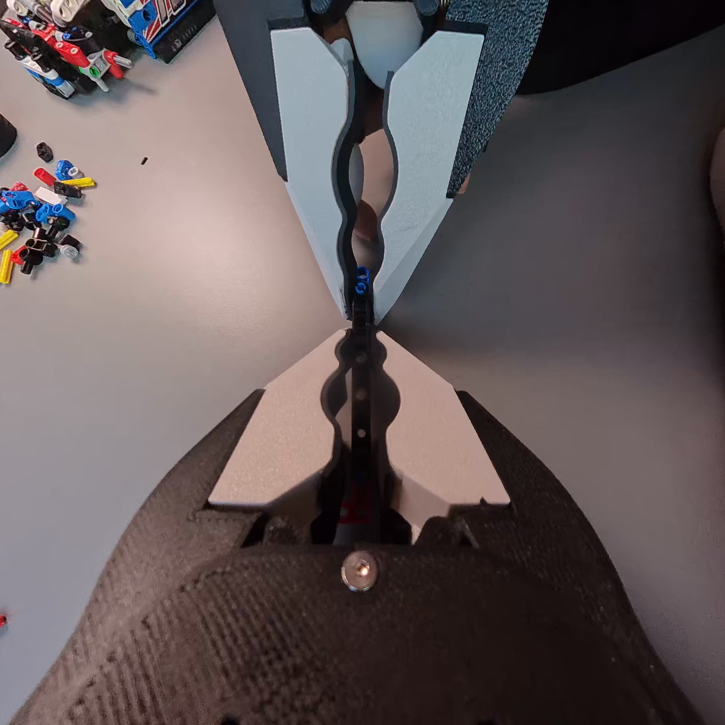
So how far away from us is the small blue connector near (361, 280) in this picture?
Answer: I'd estimate 14.4 cm.
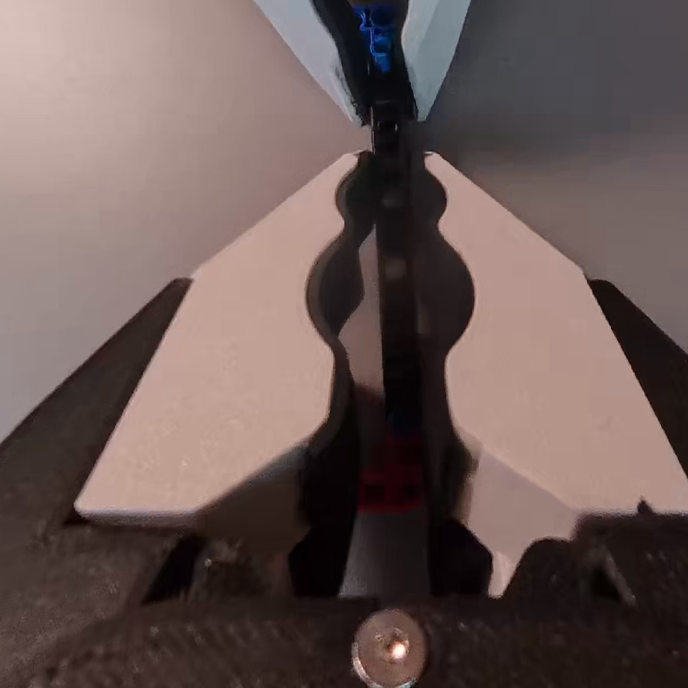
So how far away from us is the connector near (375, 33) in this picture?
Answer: I'd estimate 14.2 cm.
